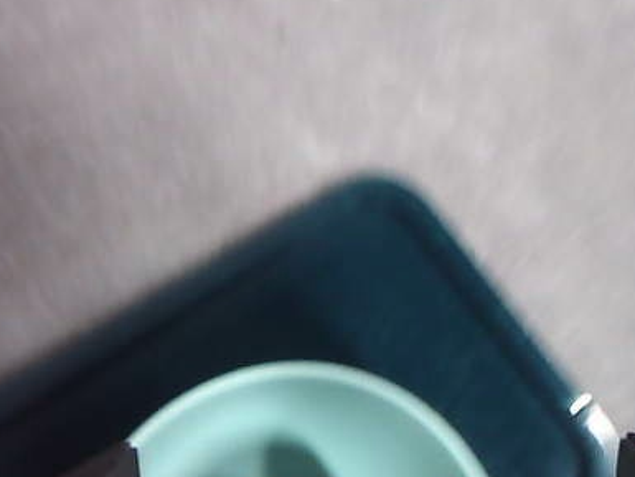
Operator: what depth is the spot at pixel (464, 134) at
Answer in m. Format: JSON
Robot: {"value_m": 0.337}
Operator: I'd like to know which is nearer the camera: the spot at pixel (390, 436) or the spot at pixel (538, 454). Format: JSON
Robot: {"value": "spot at pixel (390, 436)"}
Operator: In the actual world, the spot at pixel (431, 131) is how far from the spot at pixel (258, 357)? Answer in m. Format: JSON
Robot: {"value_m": 0.131}
